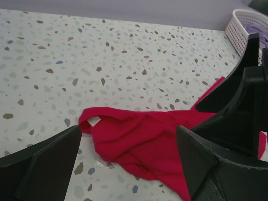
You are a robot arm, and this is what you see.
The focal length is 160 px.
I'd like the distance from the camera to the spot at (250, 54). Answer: 7.1 inches.
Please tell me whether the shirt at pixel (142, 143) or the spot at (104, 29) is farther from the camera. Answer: The spot at (104, 29).
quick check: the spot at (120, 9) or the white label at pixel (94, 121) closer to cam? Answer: The white label at pixel (94, 121).
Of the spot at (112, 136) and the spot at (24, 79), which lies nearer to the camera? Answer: The spot at (112, 136).
